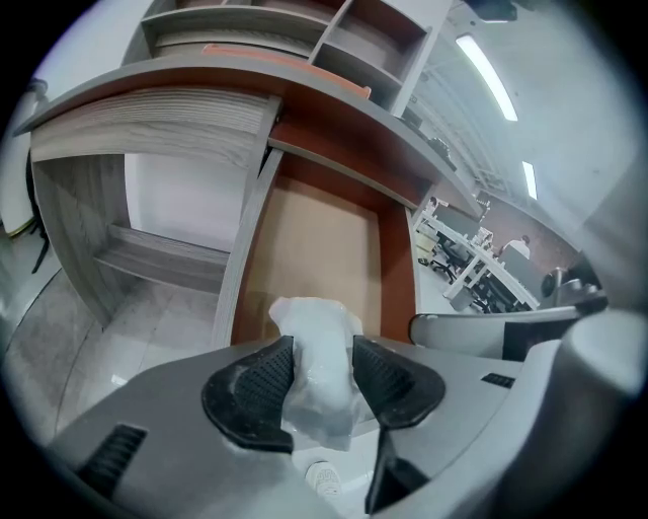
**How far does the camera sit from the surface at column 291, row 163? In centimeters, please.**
About 17.4 centimeters.

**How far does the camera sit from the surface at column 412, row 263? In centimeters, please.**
About 17.1 centimeters.

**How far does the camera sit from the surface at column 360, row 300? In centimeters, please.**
About 19.1 centimeters.

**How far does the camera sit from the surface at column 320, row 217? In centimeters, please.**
About 19.9 centimeters.

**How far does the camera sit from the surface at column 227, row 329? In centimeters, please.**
About 8.0 centimeters.

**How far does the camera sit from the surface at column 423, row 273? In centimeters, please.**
About 214.6 centimeters.

